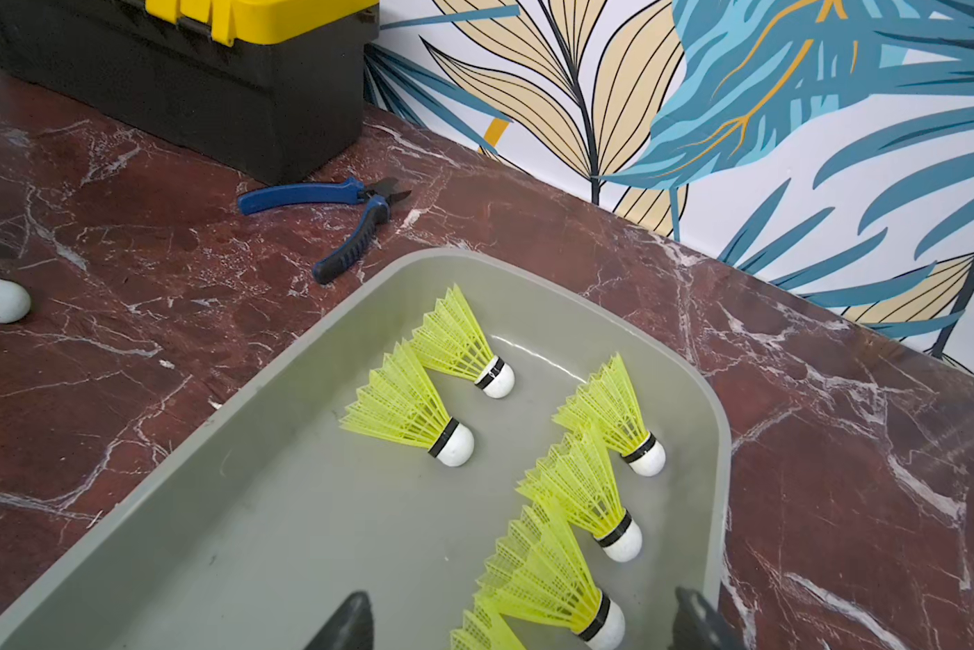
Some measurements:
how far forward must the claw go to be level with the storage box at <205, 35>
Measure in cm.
33.1
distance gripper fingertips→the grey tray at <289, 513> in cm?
22.5
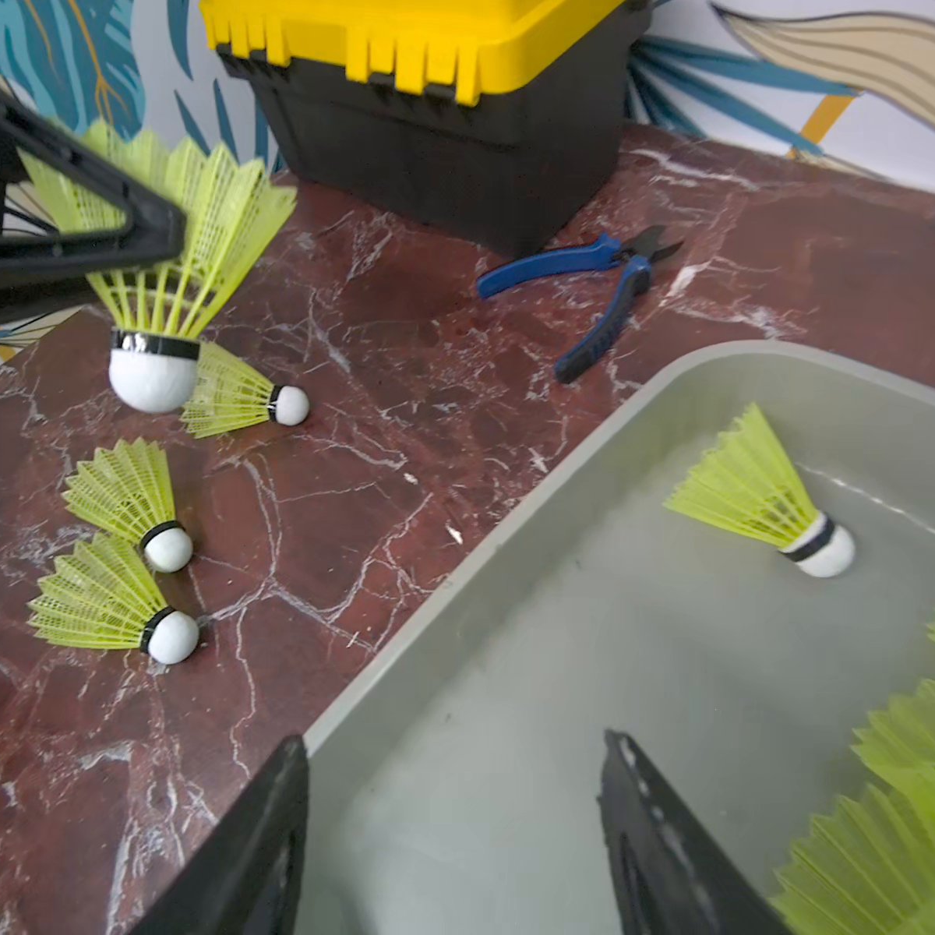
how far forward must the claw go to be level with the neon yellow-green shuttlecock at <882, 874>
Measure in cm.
4.4
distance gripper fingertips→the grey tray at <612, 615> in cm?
19.0
